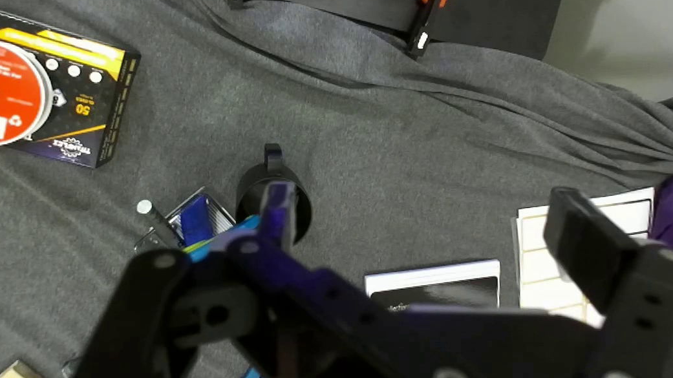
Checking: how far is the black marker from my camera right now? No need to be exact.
From the lens, the black marker is about 49 centimetres away.
